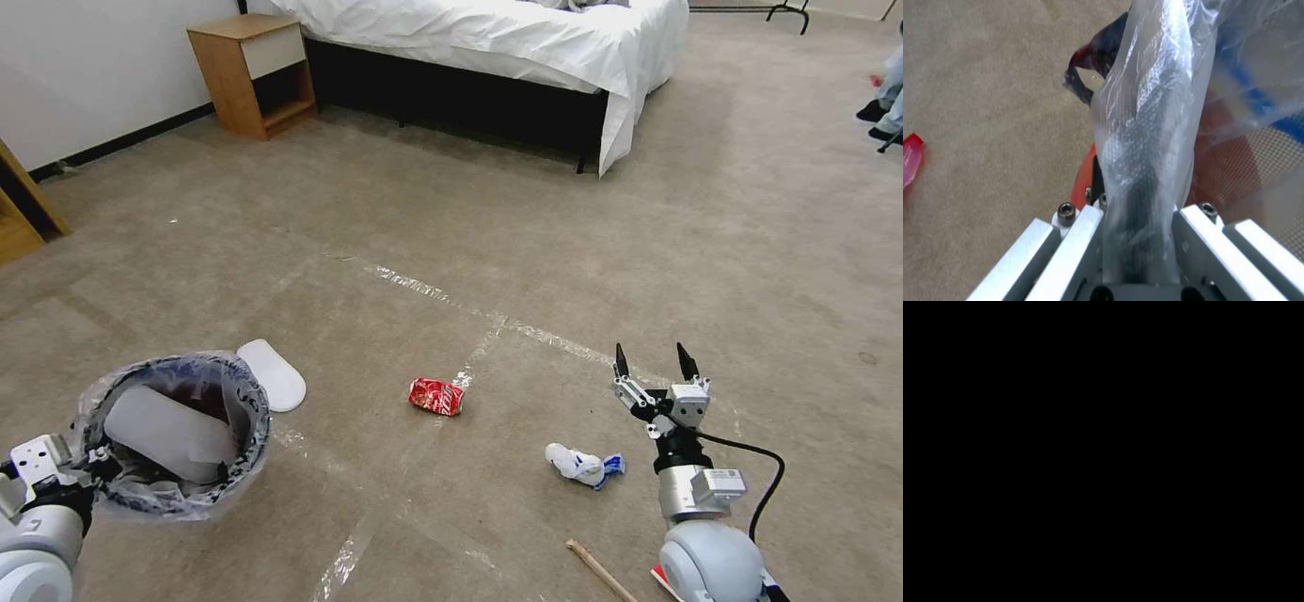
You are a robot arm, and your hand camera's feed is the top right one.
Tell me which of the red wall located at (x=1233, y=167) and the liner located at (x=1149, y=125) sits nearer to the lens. liner
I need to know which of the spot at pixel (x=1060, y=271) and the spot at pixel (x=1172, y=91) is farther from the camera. spot at pixel (x=1172, y=91)
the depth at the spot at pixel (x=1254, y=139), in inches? 7.7
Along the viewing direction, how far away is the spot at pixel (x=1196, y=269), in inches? 3.1
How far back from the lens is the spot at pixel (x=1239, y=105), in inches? 6.6
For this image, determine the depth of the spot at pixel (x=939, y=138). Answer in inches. 19.7
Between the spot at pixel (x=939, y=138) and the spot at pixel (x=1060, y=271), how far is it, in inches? 23.2
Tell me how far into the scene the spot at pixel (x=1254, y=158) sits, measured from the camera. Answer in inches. 7.7
